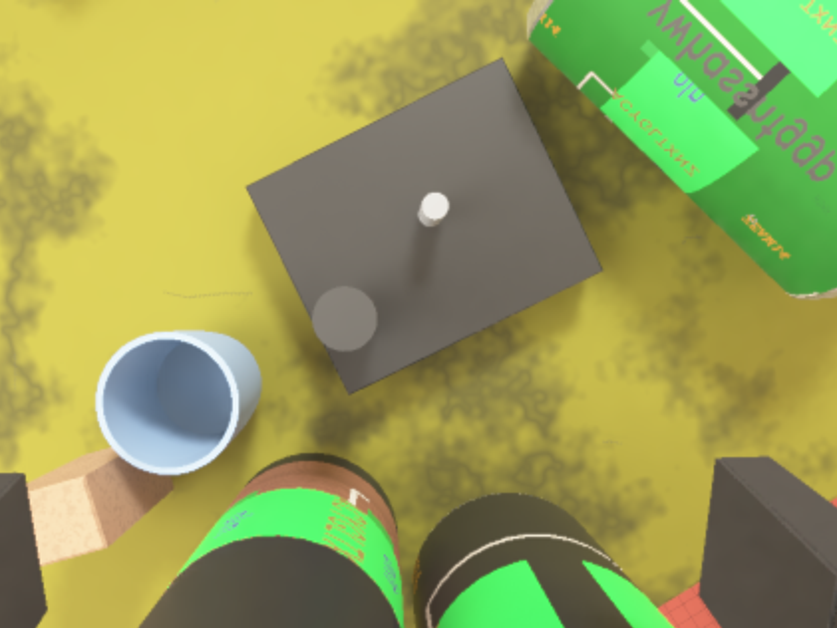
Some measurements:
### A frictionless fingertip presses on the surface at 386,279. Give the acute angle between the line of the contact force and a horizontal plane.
90°

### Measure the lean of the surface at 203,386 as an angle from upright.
90°

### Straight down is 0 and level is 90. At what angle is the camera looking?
3°

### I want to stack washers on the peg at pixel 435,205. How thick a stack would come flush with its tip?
2.1 cm

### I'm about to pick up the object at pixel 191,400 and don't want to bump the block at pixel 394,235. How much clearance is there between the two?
2.4 cm

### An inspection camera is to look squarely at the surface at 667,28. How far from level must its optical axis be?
55°

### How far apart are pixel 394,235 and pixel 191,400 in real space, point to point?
8.8 cm

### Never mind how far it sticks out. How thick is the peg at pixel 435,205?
0.8 cm

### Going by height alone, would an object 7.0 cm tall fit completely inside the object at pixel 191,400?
no

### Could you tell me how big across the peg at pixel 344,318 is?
1.5 cm

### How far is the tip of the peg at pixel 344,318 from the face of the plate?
6.3 cm

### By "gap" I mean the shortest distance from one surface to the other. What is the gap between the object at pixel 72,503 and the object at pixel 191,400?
0.5 cm

